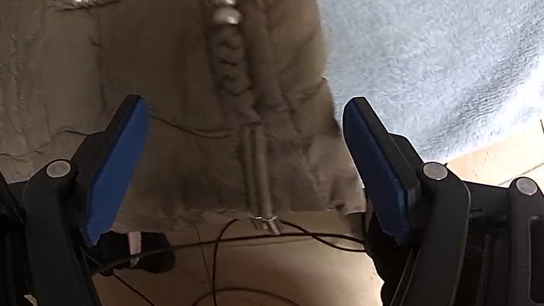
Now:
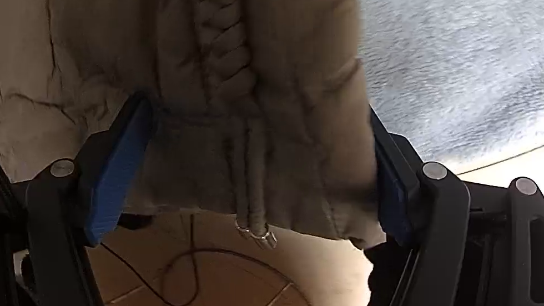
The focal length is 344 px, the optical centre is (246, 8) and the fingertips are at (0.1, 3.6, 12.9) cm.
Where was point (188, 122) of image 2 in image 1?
[208, 136]
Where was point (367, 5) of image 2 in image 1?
[340, 47]
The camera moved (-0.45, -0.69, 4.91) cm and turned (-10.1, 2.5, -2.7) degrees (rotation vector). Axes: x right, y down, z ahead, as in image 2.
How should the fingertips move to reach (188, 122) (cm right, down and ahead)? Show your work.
In image 1: (208, 136)
Lens distortion: small
With the camera's turn undone = (208, 136) rotated by (10.1, -2.5, 2.7) degrees = (190, 69)
Parallax in y = 69 − 122 = -53 px
Pixels from centre = 69 − 8 = 61 px
Depth = (focal length × move down − pixels from centre × move ahead) ÷ parallax = (344 × (-0.69) − 61 × 4.91) ÷ (-53) = (-237.36 − 299.51) ÷ (-53) = -536.87 ÷ (-53) = 10.1 cm
Right of the camera ≈ -1.8 cm
Down from the camera ≈ 3.5 cm
From the fingertips = (right, down, depth) − fingertips = (-1.8, 3.5, 10.1) − (0.1, 3.6, 12.9) = (-1.9, -0.1, -2.8) cm
Between the fingers? maybe
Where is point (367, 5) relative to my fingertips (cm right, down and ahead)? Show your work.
In image 1: (340, 47)
Lens distortion: small
With the camera's turn undone = (340, 47) rotated by (10.1, -2.5, 2.7) degrees = (323, -10)
Parallax in x = 323 − 367 = -44 px
Pixels from centre = 323 − 246 = 77 px
Depth = (focal length × move right − pixels from centre × move ahead) ÷ parallax = (344 × (-0.45) − 77 × 4.91) ÷ (-44) = (-154.8 − 378.07) ÷ (-44) = -532.87 ÷ (-44) = 12.1 cm
Right of the camera ≈ 4.5 cm
Down from the camera ≈ -0.1 cm
From the fingertips = (right, down, depth) − fingertips = (4.5, -0.1, 12.1) − (0.1, 3.6, 12.9) = (4.4, -3.7, -0.8) cm
Between the fingers? no
